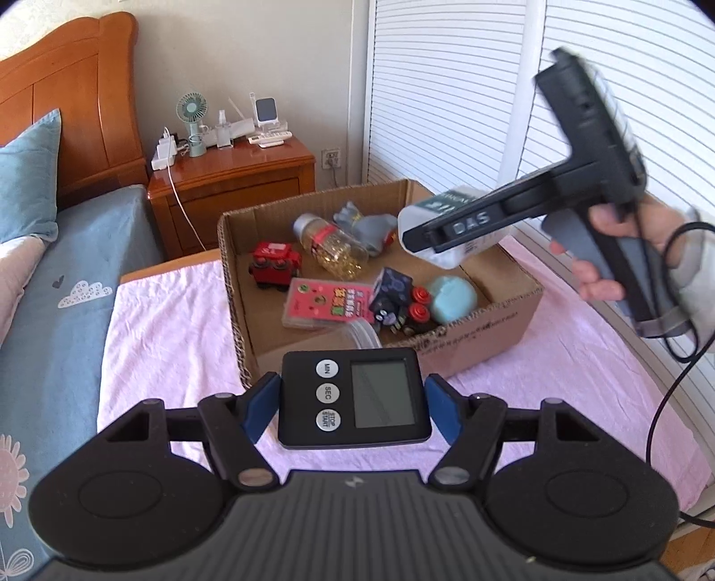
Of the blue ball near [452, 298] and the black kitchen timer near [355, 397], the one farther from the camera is the blue ball.
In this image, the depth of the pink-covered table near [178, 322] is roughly 12.9in.
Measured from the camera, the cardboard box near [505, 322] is 10.1in away.
